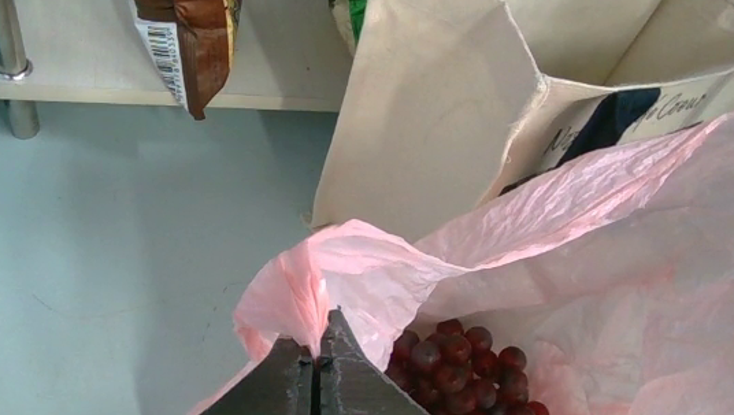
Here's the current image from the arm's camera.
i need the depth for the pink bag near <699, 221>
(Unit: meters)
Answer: Approx. 0.351 m.
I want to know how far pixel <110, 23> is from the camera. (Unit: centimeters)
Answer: Approx. 52.0 cm.
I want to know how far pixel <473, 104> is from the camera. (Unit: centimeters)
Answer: Approx. 34.9 cm.
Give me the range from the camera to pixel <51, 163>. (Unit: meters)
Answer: Approx. 0.484 m.
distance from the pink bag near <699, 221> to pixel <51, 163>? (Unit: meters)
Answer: Approx. 0.479 m.
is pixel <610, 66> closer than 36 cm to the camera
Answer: No.
